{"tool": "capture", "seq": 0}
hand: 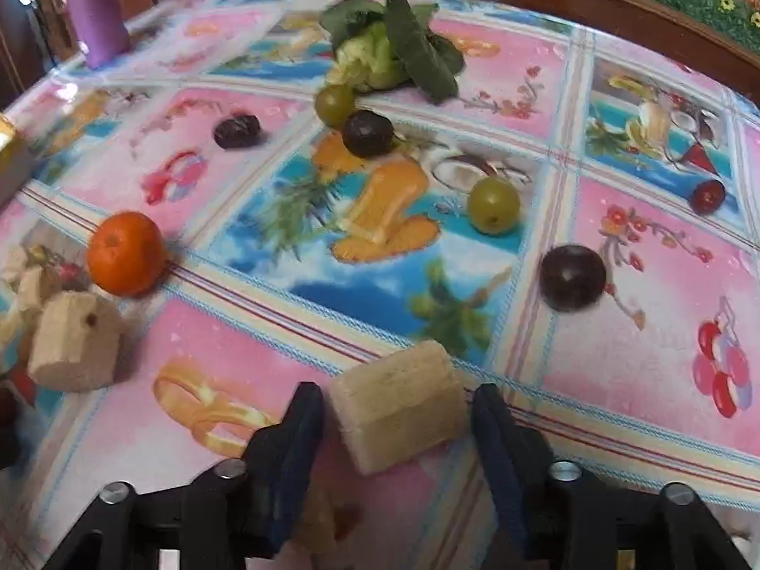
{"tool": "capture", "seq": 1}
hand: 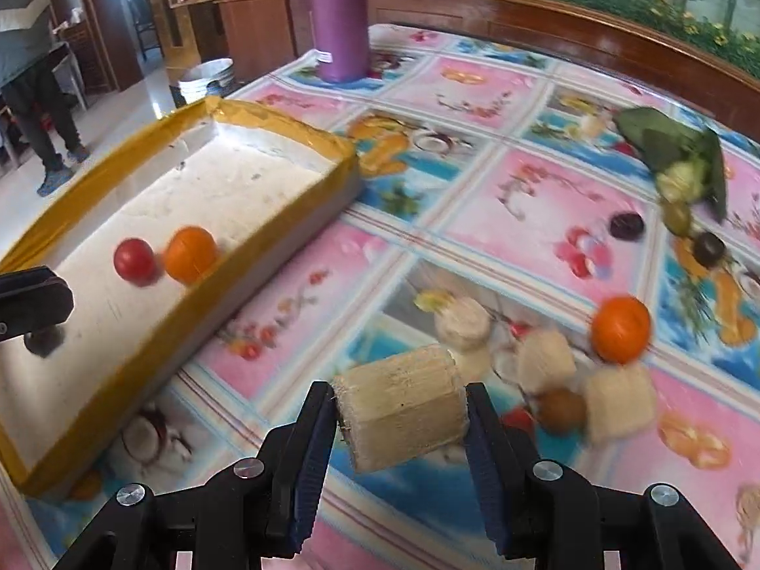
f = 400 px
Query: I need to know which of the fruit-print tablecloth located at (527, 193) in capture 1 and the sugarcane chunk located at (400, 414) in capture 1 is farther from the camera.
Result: The fruit-print tablecloth.
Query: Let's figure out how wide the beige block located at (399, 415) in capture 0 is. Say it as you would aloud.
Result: Four centimetres.
